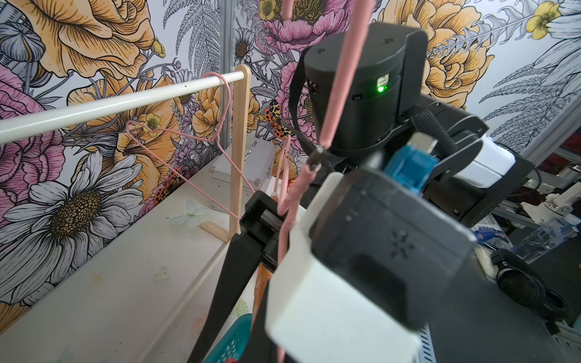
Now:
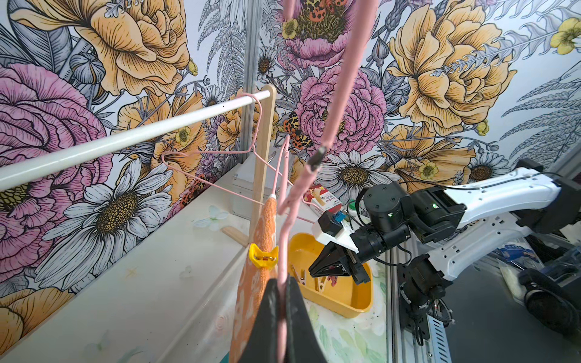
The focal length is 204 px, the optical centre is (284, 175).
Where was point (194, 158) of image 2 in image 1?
[167, 150]
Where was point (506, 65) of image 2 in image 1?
[484, 50]
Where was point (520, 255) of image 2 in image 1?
[492, 236]
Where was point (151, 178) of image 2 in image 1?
[116, 173]
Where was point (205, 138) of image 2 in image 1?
[178, 129]
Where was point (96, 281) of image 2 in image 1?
[54, 290]
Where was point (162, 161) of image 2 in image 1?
[129, 154]
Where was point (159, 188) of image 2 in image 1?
[126, 183]
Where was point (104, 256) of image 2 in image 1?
[63, 262]
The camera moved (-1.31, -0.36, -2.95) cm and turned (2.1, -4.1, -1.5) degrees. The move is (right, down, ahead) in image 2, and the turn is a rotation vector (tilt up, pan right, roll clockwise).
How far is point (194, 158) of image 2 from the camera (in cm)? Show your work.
In image 1: (167, 150)
Lens distortion: small
With the camera's turn undone = (167, 150) rotated by (-2.1, 4.1, 1.5) degrees = (187, 156)
Shift in x = 187 - 194 = -7 px, too small to triangulate
Estimated depth: about 71.1 cm
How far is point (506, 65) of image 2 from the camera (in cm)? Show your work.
In image 1: (484, 50)
Lens distortion: small, but non-square pixels can throw off triangulation
Estimated depth: about 54.4 cm
